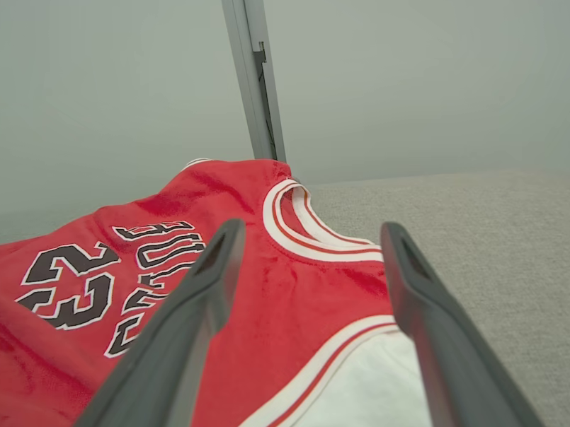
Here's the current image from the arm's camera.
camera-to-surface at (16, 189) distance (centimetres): 81.7
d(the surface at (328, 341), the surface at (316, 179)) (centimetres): 54.4
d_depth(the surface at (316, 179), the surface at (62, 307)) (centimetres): 45.1
